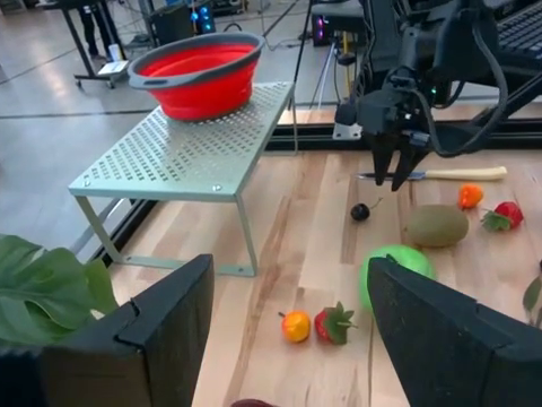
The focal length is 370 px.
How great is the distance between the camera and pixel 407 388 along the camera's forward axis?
86 mm

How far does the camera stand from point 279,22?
456.0 cm

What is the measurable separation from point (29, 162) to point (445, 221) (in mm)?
3162

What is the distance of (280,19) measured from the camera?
14.638 ft

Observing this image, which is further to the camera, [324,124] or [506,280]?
[324,124]

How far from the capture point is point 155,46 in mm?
4264

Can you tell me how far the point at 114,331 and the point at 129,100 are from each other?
3.883m

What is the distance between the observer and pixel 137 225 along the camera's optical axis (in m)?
0.570

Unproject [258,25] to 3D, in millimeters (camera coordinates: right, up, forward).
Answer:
(-168, 2226, 4579)

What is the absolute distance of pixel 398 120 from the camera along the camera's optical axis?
415 millimetres

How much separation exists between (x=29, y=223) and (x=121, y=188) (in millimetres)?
2156

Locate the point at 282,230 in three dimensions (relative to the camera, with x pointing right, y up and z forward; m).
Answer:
(0.016, -0.038, 0.521)

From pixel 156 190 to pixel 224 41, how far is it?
12.77 inches

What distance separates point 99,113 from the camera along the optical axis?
11.058 feet

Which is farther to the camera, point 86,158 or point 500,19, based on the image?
point 86,158

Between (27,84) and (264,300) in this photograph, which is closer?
(264,300)

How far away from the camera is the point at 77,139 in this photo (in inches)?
117.38

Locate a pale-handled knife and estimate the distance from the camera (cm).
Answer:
(460,174), 55.4 cm
